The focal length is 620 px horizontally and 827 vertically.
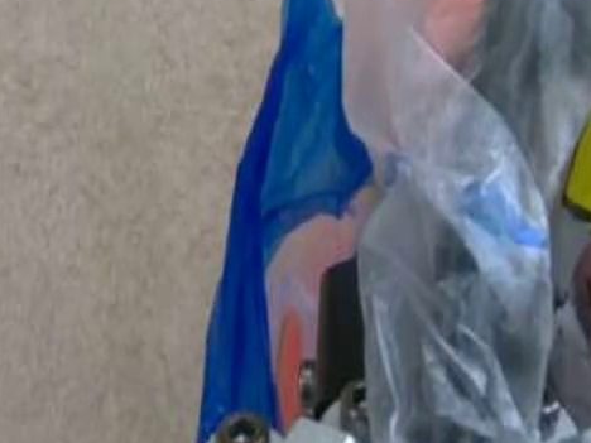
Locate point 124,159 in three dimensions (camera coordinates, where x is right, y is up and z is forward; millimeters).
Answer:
(-104, 28, 390)

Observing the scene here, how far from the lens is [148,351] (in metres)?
0.37

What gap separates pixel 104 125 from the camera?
1.282 feet

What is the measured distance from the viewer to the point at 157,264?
38.3cm

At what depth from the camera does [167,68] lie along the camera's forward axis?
1.341 feet

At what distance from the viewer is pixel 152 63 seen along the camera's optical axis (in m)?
0.41

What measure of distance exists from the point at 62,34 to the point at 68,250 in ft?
0.34

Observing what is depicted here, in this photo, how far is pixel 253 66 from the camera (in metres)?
0.43

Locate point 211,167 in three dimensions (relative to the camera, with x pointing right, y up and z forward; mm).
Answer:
(-53, 26, 404)

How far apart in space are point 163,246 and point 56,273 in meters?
0.06

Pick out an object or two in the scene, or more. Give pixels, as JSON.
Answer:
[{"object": "clear plastic bag", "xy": [453, 304]}]

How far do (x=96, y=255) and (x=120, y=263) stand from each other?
0.01 m

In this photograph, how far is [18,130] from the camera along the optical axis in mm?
378

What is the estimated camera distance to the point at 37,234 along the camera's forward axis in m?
0.37
